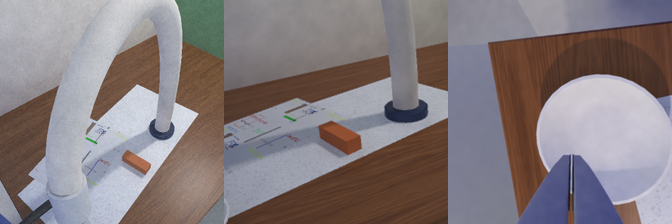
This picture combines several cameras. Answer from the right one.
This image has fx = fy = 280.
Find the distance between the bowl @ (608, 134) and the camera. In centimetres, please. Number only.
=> 26.7
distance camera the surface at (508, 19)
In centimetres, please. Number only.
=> 114.7
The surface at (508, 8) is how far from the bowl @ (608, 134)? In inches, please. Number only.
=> 39.6
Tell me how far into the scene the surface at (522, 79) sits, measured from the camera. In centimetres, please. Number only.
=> 28.4
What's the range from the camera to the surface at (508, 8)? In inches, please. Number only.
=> 44.7
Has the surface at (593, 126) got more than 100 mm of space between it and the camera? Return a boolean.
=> True
